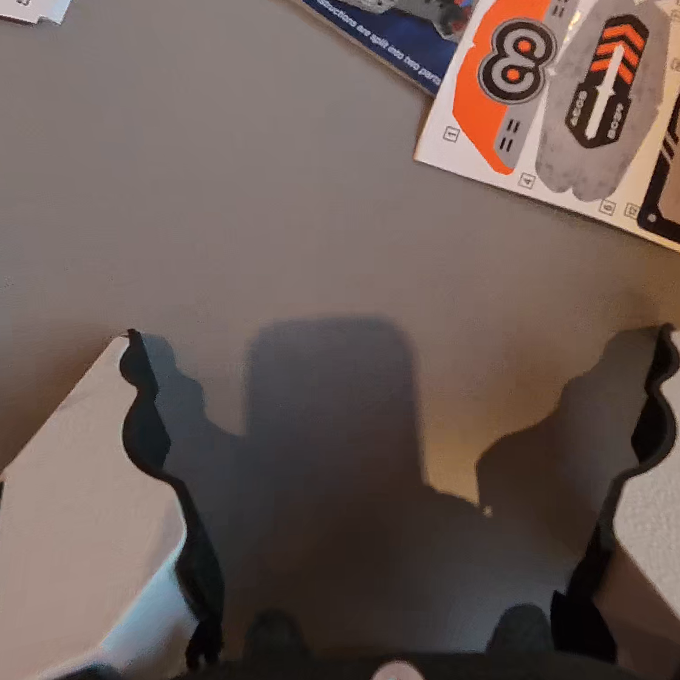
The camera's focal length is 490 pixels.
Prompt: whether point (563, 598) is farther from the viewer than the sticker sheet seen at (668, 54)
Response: Nope.

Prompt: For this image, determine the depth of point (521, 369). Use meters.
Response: 0.135m.

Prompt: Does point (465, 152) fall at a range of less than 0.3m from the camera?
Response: Yep.

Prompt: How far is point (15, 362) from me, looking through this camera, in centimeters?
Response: 15.7cm.

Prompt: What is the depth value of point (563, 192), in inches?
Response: 5.7in.

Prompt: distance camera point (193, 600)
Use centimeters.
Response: 7.3cm.

